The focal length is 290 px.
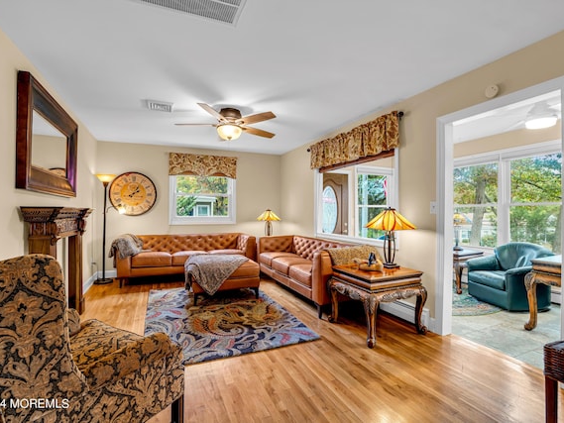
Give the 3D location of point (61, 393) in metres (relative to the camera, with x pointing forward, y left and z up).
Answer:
(1.05, 0.78, -0.65)

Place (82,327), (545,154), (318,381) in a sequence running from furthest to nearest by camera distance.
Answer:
(545,154) > (318,381) > (82,327)

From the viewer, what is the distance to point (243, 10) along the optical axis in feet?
6.21

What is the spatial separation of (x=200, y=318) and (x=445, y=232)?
281 centimetres

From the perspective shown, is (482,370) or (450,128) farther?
(450,128)

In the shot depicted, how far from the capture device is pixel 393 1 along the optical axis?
180 cm

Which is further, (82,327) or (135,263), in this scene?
(135,263)

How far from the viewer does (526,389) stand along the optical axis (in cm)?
200

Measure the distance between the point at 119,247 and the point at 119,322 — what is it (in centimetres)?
183

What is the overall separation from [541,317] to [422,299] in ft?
5.81

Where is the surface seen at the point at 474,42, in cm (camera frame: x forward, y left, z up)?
(220, -148, 130)

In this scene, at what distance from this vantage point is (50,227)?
8.74 feet

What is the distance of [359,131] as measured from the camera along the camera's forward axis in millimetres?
3924

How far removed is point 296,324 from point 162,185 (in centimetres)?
402

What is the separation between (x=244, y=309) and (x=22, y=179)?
254 centimetres

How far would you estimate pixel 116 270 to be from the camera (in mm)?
5040

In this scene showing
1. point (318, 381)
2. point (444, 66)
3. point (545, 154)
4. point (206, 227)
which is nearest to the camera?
point (318, 381)

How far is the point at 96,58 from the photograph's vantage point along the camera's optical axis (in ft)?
8.33

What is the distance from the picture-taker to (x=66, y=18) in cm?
201

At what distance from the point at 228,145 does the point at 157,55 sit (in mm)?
3298

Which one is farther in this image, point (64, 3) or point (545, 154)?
point (545, 154)

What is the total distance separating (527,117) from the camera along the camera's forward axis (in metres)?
3.45

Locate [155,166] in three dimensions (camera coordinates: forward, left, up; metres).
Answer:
(5.74, 2.48, 0.87)
